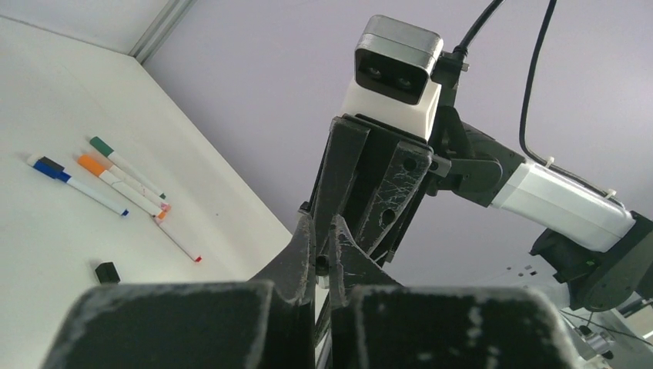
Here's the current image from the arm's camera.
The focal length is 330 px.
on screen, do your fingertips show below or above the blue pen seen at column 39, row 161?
below
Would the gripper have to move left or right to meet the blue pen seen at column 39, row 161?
left
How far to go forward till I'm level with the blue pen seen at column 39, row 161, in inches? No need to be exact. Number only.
6
